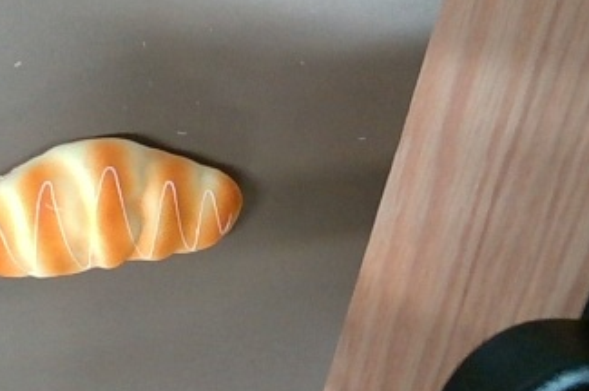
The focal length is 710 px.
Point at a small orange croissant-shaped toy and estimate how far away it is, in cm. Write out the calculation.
Pixel: (96, 207)
Opposite edges: (83, 139), (103, 268)
Size in pixels = sqrt((103 - 83)^2 + (268 - 139)^2) = 131 px
True size ≈ 6.0 cm
Depth = focal length * true size / size in pixels = 710 * 6.0 / 131 = 32.5 cm
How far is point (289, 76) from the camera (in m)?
0.352
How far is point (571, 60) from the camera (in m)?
0.137
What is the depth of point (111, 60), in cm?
32.8
